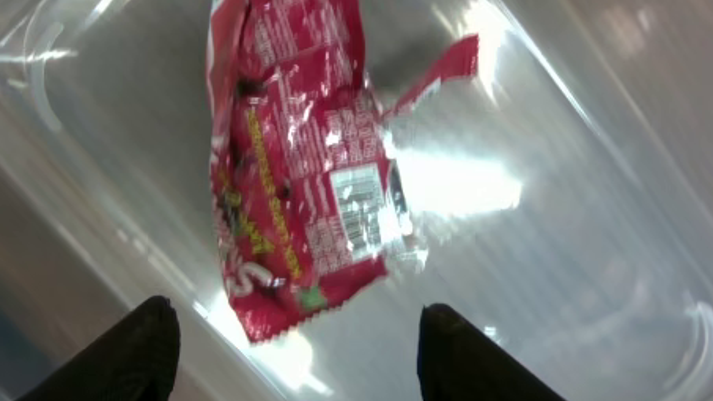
What forward advance puts the fingertips level with the red snack wrapper @ x=307, y=197 in centimetres?
7.2

Which way, and how far, should the hand shift sideways to be centered on the red snack wrapper @ x=307, y=197 in centimetres?
right: 0.3

